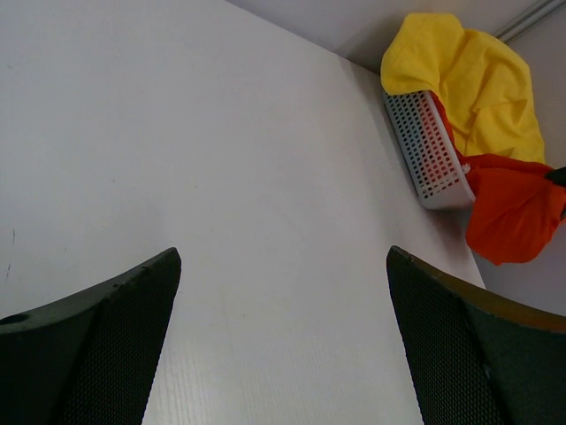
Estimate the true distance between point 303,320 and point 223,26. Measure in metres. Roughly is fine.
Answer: 0.42 m
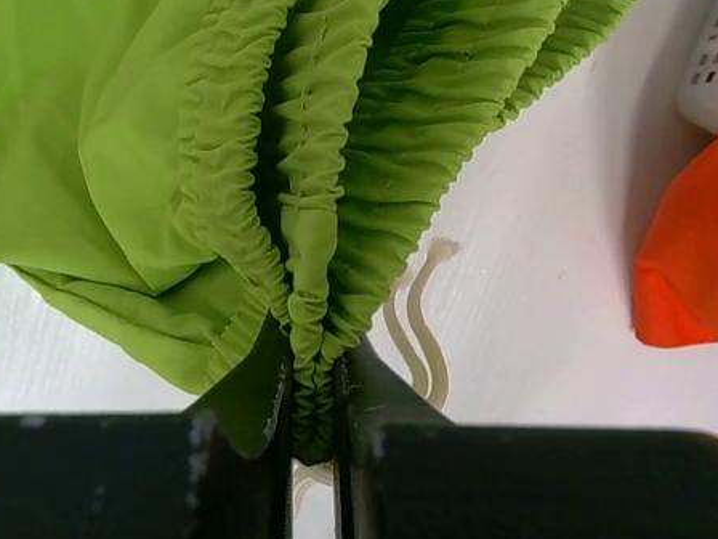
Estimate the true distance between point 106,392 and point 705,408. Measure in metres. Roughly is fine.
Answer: 0.42 m
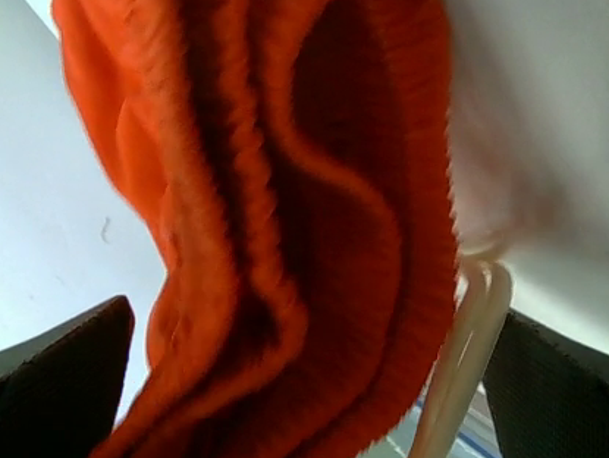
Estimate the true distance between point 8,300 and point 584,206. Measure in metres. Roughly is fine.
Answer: 0.79 m
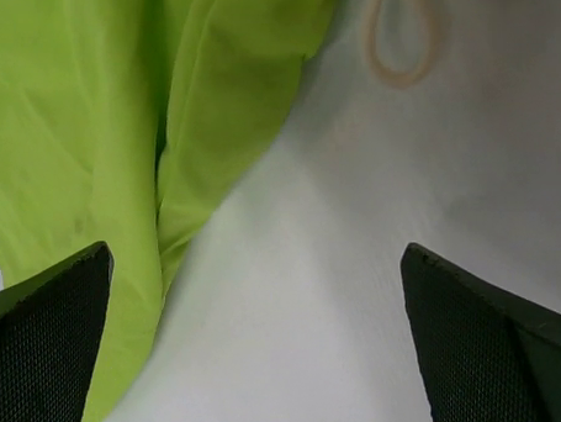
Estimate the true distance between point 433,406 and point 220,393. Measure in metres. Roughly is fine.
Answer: 0.19 m
